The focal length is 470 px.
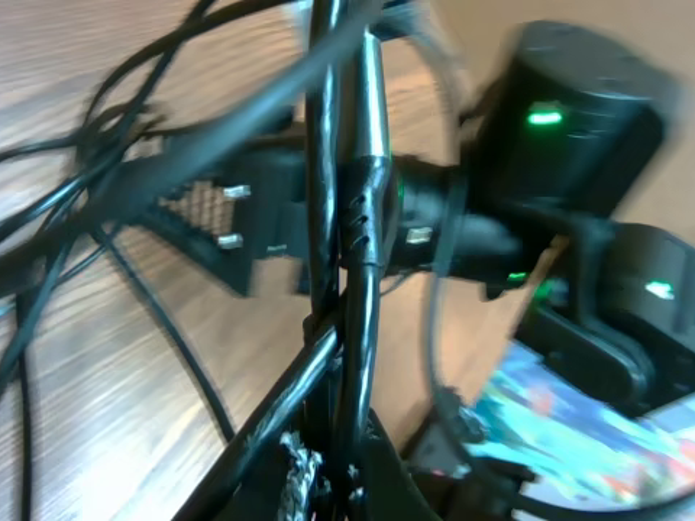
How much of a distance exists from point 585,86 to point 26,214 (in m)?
0.36

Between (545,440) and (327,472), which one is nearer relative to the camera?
(327,472)

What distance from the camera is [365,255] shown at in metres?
0.09

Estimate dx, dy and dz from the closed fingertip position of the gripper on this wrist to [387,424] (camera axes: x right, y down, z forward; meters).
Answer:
(0.048, 0.152, 0.437)

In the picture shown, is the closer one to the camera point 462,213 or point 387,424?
point 462,213

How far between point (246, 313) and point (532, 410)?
3.075 feet

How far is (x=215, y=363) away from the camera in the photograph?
0.41 meters

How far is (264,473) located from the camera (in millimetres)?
64

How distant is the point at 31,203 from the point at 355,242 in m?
0.35

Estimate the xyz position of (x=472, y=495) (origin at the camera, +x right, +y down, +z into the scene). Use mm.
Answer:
(107, 201, 400)

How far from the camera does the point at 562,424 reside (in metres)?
1.11

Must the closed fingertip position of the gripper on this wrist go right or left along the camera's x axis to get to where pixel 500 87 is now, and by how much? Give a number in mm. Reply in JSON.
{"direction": "right", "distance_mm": 64}

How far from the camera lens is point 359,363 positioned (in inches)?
3.34

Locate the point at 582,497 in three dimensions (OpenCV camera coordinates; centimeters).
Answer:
(59.3, 59.7, 118.6)

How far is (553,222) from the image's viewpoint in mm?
204

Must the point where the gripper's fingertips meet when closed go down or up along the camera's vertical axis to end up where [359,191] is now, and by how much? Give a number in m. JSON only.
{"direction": "up", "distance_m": 0.047}

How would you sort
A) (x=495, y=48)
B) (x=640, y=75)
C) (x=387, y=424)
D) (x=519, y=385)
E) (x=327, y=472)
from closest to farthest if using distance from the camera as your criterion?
(x=327, y=472)
(x=640, y=75)
(x=387, y=424)
(x=495, y=48)
(x=519, y=385)

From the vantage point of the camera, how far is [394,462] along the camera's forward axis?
6.8 cm

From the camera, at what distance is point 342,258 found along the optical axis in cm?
9.1

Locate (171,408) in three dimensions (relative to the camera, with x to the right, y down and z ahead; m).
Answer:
(-0.144, 0.122, 0.382)

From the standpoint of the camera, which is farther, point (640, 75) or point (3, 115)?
point (3, 115)

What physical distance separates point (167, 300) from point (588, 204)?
0.33 meters

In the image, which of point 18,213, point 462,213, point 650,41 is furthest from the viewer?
point 650,41

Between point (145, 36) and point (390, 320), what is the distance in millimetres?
390

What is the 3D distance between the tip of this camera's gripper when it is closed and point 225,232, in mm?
118

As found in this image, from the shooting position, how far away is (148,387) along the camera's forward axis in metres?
0.37

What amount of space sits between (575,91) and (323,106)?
114mm
